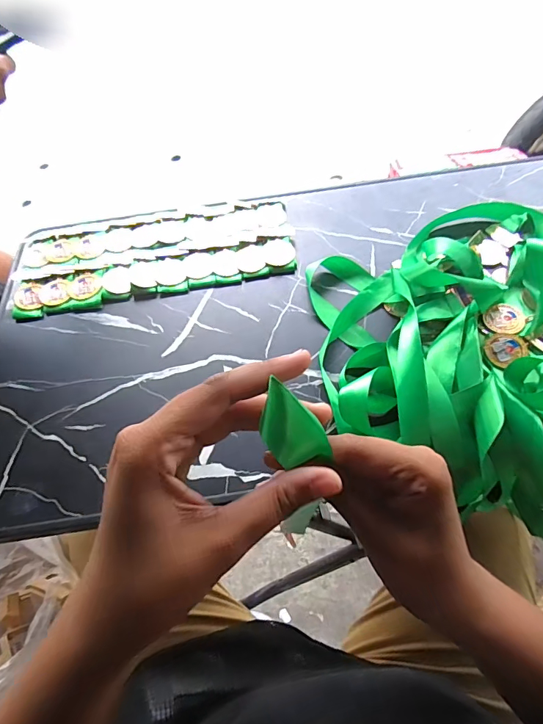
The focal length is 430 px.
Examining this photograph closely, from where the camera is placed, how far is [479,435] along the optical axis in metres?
0.349

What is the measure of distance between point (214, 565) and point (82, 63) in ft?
8.258

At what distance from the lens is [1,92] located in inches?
18.69

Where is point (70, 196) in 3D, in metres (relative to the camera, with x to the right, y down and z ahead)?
(-0.903, -0.743, 1.919)

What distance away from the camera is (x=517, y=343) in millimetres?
401

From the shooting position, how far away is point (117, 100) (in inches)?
83.07

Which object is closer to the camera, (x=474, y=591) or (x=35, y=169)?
(x=474, y=591)

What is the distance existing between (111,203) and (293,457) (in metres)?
2.030

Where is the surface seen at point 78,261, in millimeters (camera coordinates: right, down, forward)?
(-232, -121, 513)

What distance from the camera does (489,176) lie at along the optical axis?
56.0 cm

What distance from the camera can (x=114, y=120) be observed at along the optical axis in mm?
2083

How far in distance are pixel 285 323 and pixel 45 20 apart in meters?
2.261

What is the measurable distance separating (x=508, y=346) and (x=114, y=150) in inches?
87.62

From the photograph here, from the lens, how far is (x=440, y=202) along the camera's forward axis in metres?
0.535

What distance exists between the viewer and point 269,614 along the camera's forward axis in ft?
2.961

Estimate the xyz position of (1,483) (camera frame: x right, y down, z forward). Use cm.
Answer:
(-23.4, 10.5, 37.4)

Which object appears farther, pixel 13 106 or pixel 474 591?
pixel 13 106

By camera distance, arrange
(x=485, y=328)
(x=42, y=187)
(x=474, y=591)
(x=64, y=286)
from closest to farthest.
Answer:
(x=474, y=591)
(x=485, y=328)
(x=64, y=286)
(x=42, y=187)

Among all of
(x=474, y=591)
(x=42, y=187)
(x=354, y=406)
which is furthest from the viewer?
(x=42, y=187)

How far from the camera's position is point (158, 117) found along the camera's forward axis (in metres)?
2.180

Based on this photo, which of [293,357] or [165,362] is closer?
[293,357]

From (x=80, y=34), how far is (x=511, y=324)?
2415 millimetres

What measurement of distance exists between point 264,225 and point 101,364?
0.824 ft
